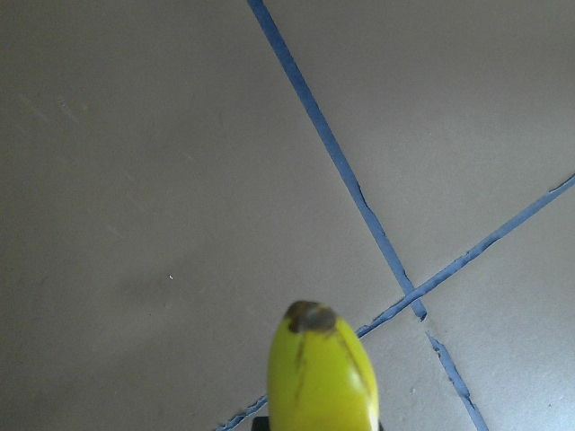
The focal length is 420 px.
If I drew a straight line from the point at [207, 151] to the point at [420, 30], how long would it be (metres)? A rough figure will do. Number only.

0.19

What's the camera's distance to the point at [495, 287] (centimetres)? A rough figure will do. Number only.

38

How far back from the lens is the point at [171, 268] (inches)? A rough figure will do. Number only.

12

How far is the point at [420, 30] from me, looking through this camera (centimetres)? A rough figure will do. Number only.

32

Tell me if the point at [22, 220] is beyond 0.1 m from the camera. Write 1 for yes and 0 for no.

1

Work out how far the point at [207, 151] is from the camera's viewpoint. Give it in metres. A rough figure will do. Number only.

0.30

